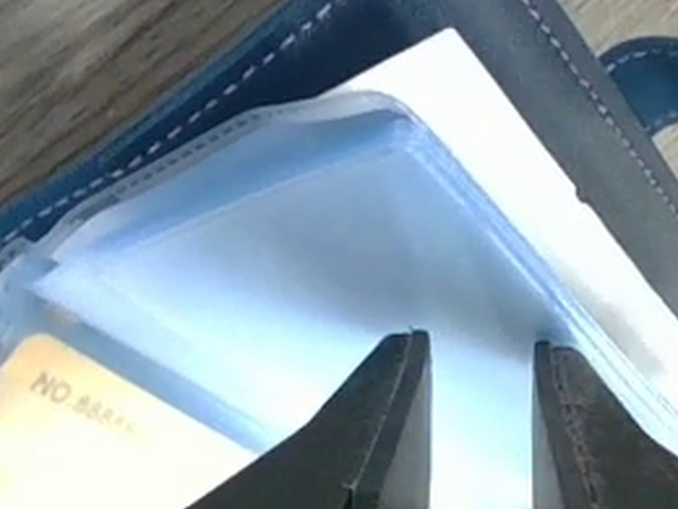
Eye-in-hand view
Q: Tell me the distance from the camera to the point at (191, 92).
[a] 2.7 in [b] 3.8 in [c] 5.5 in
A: c
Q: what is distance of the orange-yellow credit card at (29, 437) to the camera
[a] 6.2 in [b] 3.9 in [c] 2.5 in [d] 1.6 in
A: a
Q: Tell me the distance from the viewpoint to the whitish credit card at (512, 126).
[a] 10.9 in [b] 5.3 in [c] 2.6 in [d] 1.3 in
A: b
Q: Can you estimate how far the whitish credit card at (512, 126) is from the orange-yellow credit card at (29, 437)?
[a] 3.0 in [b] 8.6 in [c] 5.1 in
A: a
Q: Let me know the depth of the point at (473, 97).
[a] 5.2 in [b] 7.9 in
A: a
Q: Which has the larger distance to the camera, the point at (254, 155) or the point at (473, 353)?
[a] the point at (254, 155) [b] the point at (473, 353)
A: b
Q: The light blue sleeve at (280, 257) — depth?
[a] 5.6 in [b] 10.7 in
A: a
